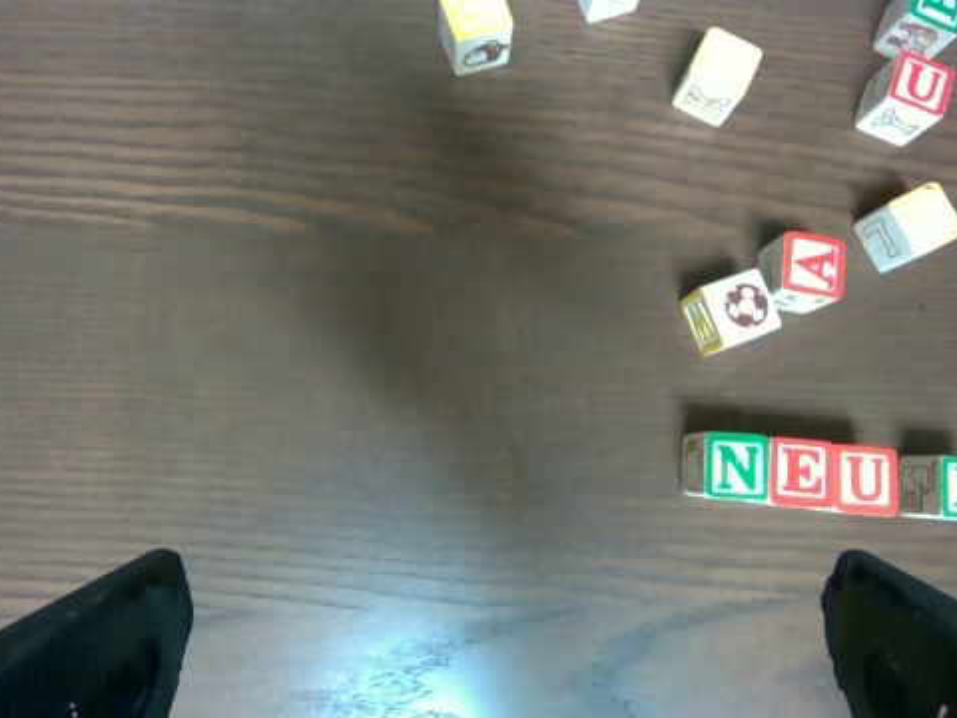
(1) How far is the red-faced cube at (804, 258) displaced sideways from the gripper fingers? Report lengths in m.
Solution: My estimate is 0.144 meters to the right.
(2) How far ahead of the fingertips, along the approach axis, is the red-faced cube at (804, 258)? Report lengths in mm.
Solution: Around 225 millimeters to go.
